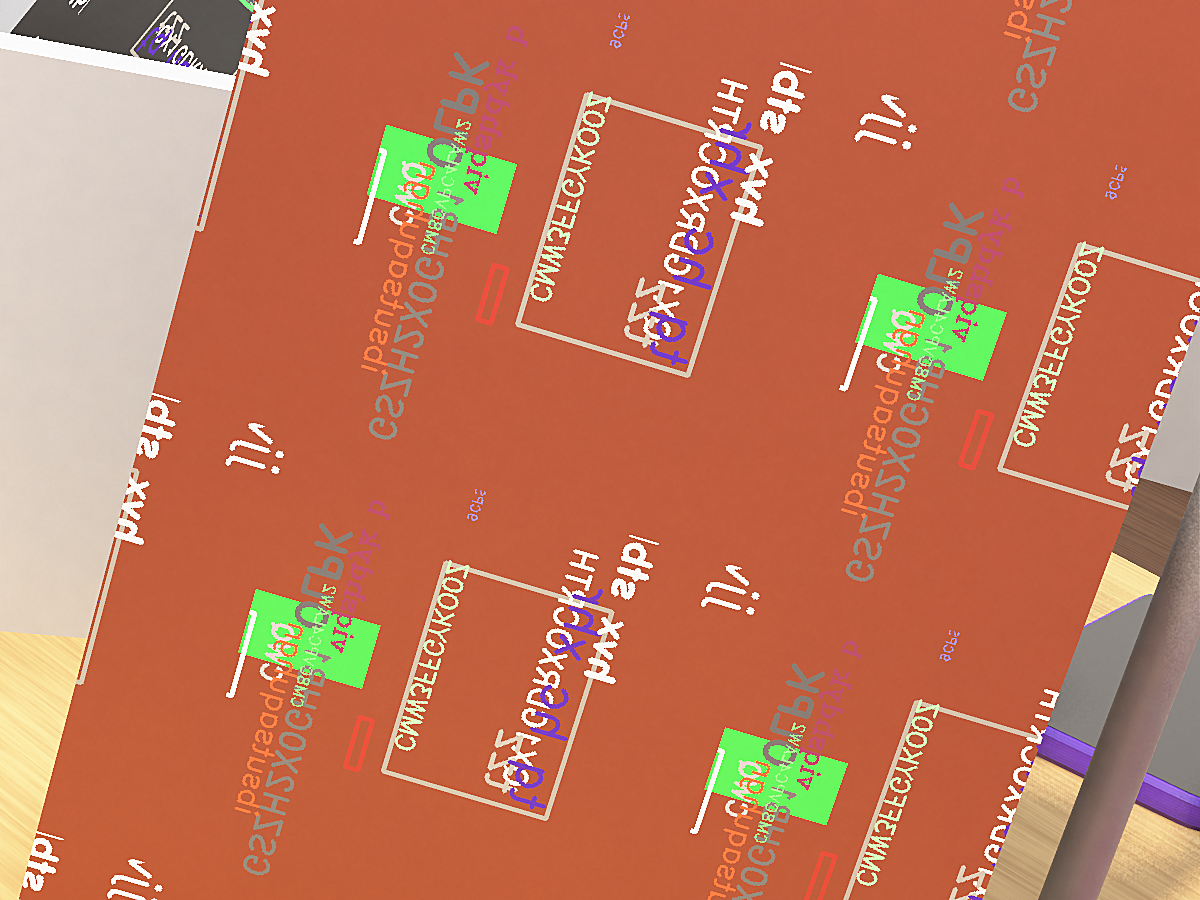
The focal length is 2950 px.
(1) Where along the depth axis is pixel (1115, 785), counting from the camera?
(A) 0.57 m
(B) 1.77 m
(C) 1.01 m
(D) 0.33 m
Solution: A
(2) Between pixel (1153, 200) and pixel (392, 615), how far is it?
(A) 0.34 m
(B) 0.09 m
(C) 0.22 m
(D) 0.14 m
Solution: D
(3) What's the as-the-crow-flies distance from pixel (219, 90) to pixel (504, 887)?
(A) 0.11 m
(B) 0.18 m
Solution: B
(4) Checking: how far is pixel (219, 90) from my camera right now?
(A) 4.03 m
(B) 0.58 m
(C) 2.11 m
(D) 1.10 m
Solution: B
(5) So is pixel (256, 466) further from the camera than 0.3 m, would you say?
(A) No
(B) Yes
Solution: B
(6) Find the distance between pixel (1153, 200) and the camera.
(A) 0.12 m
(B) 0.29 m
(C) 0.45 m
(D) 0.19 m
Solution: C
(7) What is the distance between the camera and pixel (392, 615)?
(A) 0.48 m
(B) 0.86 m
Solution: A
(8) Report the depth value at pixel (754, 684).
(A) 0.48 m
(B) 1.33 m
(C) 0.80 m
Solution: A
